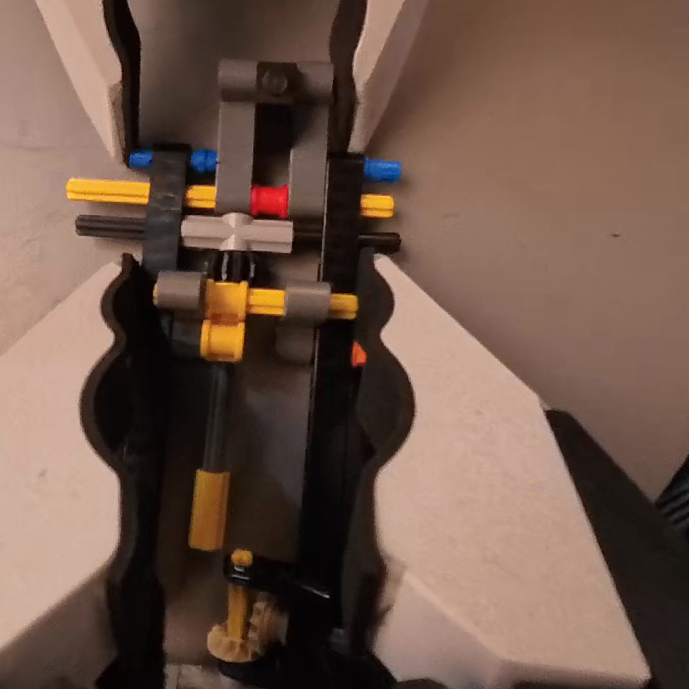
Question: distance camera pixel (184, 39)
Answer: 15.4 centimetres

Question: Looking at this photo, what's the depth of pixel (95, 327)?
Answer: 10.4 centimetres

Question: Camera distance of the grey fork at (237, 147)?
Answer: 14.2 centimetres

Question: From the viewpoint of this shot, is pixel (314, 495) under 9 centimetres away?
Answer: No

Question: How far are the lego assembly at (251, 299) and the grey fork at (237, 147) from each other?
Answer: 3.7 centimetres

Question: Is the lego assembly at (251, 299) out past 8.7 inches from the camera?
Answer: No

